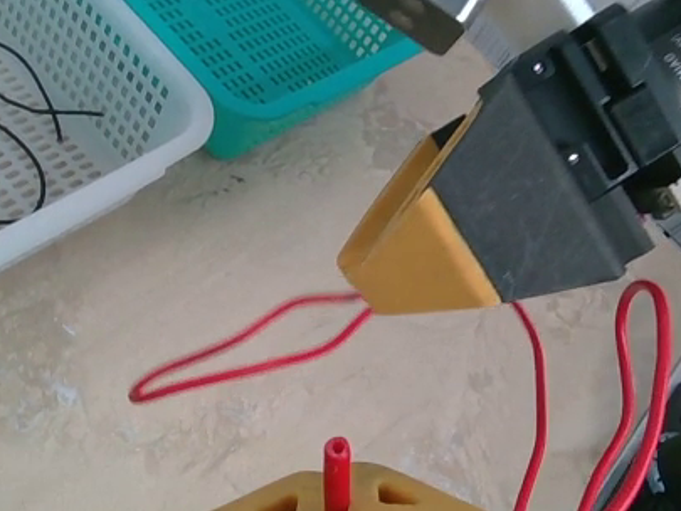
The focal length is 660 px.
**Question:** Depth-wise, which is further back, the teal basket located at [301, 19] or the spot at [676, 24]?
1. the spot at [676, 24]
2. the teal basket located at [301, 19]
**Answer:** 2

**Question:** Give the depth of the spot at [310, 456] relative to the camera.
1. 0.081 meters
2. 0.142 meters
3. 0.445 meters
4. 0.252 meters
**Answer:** 3

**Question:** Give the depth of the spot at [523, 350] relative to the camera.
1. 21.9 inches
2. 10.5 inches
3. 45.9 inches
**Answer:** 1

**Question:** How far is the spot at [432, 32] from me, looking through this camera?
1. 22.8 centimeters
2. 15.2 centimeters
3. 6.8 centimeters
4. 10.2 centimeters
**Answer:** 1

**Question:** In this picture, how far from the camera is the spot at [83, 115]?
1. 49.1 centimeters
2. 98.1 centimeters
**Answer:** 1

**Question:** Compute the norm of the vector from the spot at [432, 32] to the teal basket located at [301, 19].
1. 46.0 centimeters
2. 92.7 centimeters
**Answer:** 1

